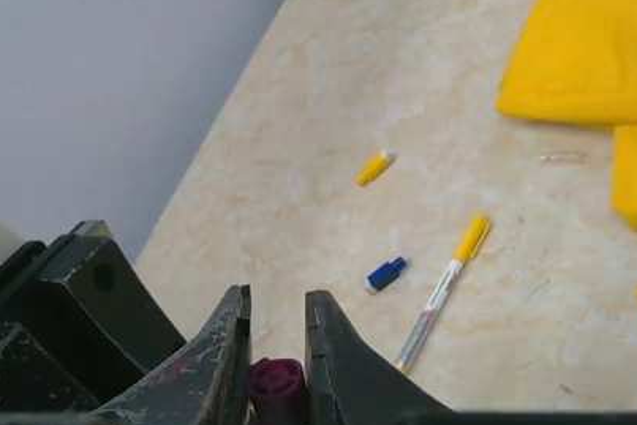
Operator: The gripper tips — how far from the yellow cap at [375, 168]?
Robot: 445 mm
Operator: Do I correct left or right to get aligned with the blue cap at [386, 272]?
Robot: right
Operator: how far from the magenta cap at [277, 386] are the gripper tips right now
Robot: 25 mm
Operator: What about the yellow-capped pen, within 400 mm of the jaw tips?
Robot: yes
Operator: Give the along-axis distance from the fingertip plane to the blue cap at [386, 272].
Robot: 215 mm
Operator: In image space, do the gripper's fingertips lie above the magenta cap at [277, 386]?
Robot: yes
